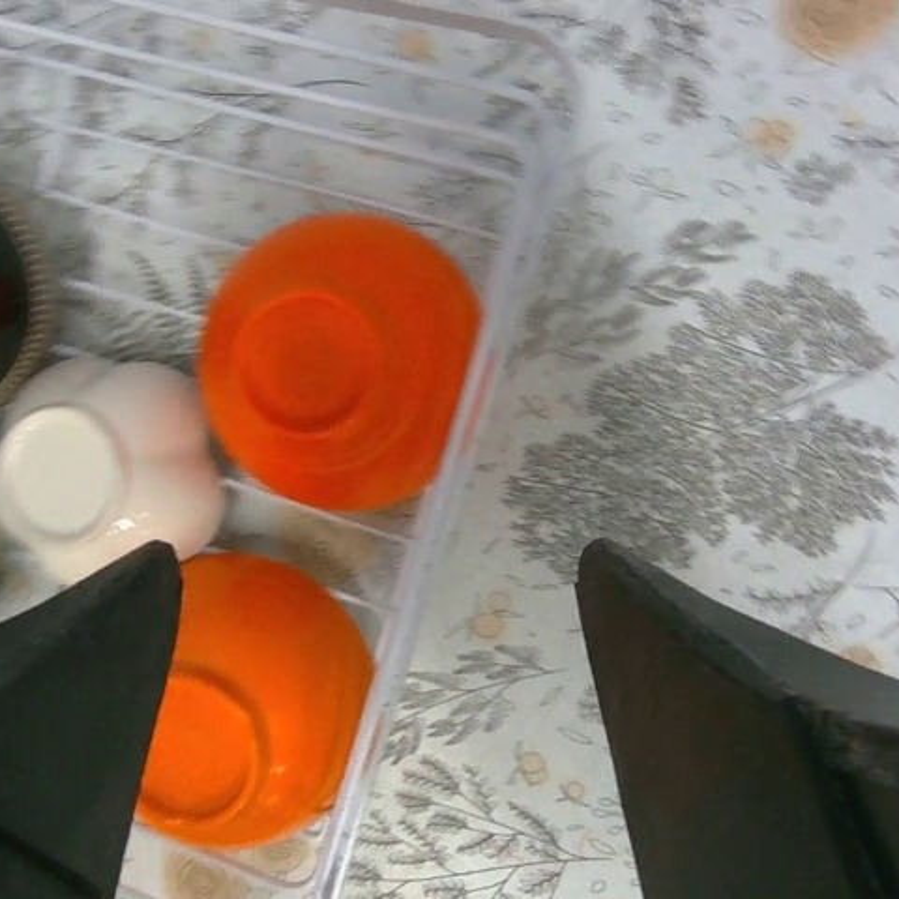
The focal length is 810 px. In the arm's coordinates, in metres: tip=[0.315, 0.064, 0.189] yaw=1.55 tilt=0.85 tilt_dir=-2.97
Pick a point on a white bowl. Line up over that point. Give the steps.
White bowl: pixel (102, 472)
Where the gripper would land: (482, 481)
Error right in the image: about -0.130 m
Error up in the image: about 0.006 m
Image right, in the arm's axes = (cos(yaw), sin(yaw)) = (cos(1.55), sin(1.55)) = (0.021, 1.000)
Image up, in the arm's axes = (-sin(yaw), cos(yaw)) = (-1.000, 0.021)
Move = error right * image right + error up * image up = -0.130 * (0.021, 1.000) + 0.006 * (-1.000, 0.021) = (-0.009, -0.130) m
New position = tip + move = (0.315, 0.064) + (-0.009, -0.130) = (0.306, -0.066) m
Length of the move = sqrt((-0.009)^2 + (-0.130)^2) = 0.130 m
Lined up before moving (within 0.02 m)? 0.130 >= 0.02, so no
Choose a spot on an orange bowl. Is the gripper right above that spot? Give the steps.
Orange bowl: pixel (272, 665)
Where the gripper would land: (482, 481)
Error right in the image: about -0.067 m
Error up in the image: about -0.061 m
Image right, in the arm's axes = (cos(yaw), sin(yaw)) = (cos(1.55), sin(1.55)) = (0.021, 1.000)
Image up, in the arm's axes = (-sin(yaw), cos(yaw)) = (-1.000, 0.021)
Move = error right * image right + error up * image up = -0.067 * (0.021, 1.000) + (-0.061) * (-1.000, 0.021) = (0.060, -0.068) m
New position = tip + move = (0.315, 0.064) + (0.060, -0.068) = (0.375, -0.004) m
Length of the move = sqrt(0.060^2 + (-0.068)^2) = 0.091 m
Lined up (within 0.02 m)? 0.091 >= 0.02, so no
